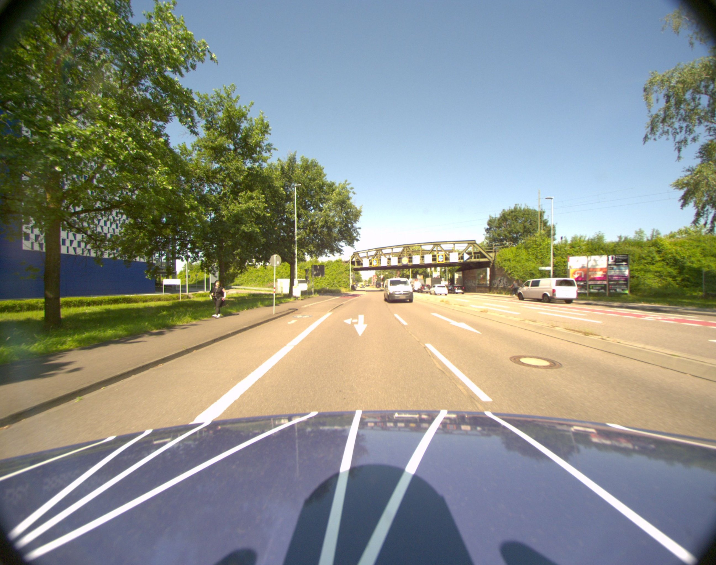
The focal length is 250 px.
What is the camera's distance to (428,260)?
43801mm

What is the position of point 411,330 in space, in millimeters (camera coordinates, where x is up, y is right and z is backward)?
(-1546, 1776, -8620)

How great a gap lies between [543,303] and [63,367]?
2621cm

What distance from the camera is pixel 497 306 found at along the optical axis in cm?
1682

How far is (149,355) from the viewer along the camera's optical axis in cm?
582

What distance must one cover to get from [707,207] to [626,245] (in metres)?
21.4

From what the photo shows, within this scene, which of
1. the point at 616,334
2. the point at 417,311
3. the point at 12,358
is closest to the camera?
the point at 12,358

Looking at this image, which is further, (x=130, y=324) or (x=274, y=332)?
(x=130, y=324)

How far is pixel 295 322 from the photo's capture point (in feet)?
37.0

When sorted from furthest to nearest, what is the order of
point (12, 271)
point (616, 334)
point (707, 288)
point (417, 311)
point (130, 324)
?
1. point (12, 271)
2. point (707, 288)
3. point (417, 311)
4. point (130, 324)
5. point (616, 334)

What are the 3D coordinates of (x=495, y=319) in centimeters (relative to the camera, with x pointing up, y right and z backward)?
(-131, 520, -963)

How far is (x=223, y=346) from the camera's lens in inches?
277

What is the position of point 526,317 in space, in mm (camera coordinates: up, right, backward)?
(-1446, 7446, -11195)

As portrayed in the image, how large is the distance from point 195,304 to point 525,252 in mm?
38760

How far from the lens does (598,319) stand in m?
11.1

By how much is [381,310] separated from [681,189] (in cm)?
1633

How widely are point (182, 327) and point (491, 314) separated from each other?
43.5 feet

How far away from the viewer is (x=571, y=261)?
78.7ft

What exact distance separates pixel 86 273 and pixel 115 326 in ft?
94.3

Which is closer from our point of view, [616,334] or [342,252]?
[616,334]

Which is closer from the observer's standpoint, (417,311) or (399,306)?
(417,311)

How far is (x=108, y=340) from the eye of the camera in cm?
677

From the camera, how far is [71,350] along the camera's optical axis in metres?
5.80
